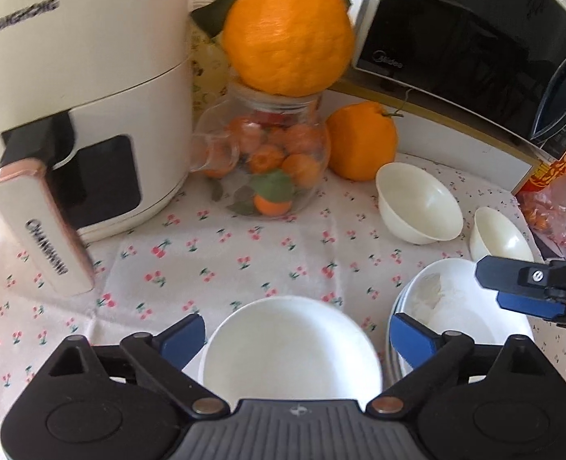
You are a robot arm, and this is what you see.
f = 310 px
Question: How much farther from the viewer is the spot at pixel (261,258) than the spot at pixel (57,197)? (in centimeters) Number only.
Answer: 13.3

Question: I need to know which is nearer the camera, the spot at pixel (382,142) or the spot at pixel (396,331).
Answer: spot at pixel (396,331)

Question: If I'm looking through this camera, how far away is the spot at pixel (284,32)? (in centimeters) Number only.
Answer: 15.7

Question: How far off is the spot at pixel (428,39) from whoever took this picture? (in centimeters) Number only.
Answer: 28.2

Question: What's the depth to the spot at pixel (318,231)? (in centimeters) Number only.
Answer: 29.5

